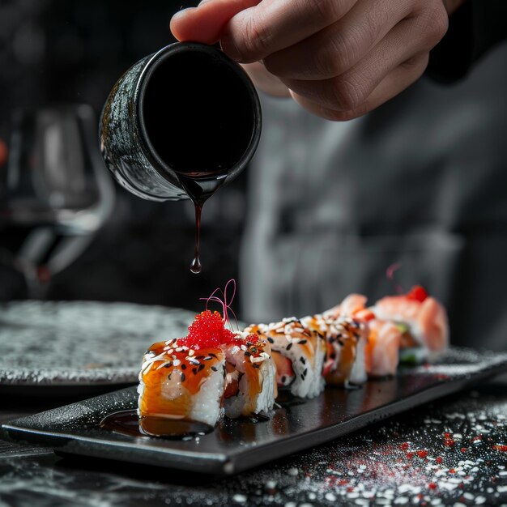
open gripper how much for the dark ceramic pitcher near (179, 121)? That'd be about 6.3 cm.
